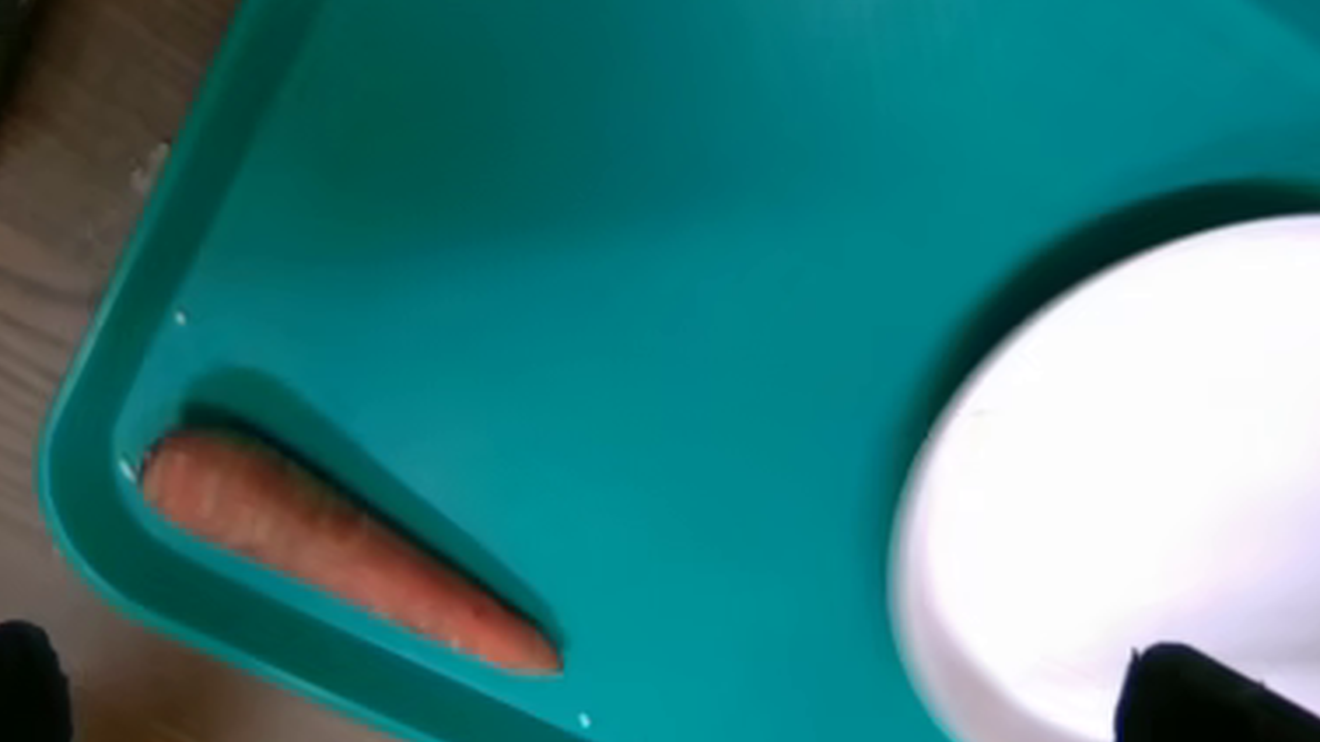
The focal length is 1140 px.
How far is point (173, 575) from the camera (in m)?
0.32
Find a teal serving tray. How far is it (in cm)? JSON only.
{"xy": [775, 33], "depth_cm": 27.2}
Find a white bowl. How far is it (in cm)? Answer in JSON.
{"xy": [1304, 456], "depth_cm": 31.6}
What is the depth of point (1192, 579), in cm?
32.9
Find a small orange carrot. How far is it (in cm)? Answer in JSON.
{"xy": [229, 488], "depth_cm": 28.3}
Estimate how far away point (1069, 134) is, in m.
0.28
